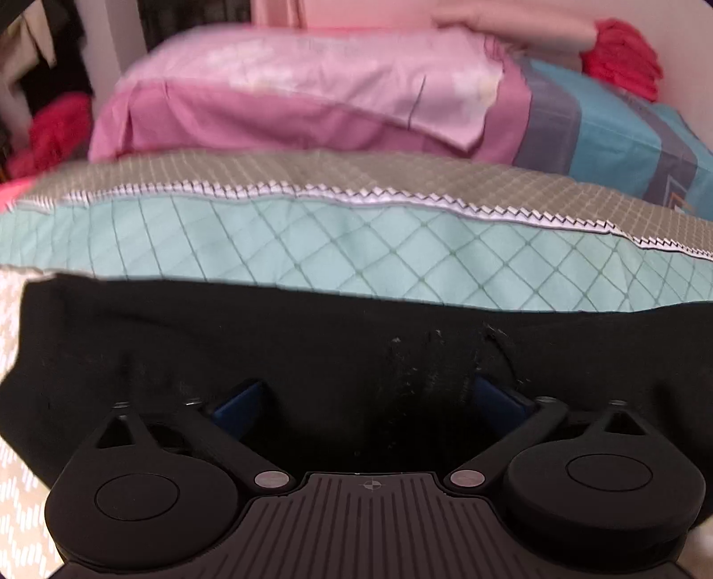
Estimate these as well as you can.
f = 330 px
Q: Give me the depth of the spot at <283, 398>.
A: 143 mm.
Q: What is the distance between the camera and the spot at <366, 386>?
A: 147 mm.
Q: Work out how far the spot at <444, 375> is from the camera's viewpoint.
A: 148 mm.
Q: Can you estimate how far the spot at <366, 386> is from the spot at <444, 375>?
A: 36 mm.
